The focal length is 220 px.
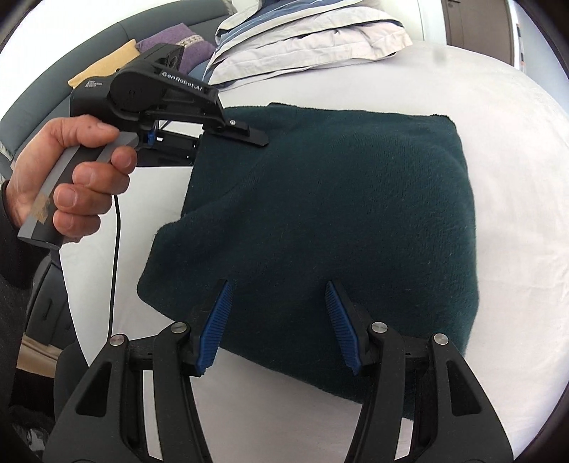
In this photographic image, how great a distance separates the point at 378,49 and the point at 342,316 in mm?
643

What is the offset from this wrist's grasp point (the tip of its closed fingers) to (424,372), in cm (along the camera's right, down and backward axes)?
(5.3, 1.9, 7.3)

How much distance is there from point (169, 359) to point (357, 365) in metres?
0.065

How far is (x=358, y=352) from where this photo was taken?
6.7 cm

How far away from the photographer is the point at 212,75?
2.169 feet

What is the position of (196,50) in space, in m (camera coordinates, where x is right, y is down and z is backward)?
(-0.480, -1.013, -0.899)

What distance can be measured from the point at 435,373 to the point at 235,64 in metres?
0.868

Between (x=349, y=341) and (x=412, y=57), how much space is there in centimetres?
57.2

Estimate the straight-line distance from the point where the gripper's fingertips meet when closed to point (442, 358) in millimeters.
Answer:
96

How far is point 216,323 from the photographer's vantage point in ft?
0.292

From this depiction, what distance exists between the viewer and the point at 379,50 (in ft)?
1.290

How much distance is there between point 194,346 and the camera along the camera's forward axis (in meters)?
0.068

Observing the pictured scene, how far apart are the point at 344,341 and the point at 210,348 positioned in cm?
5.5

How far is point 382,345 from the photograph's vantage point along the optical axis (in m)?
0.066

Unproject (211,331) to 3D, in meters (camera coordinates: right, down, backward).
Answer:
(-0.028, 0.043, -0.081)

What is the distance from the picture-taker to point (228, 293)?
0.110 meters

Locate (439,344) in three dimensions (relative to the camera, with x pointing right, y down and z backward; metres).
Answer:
(0.062, 0.046, -0.060)

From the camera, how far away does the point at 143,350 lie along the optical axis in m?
0.063

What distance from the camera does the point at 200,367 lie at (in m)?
0.061
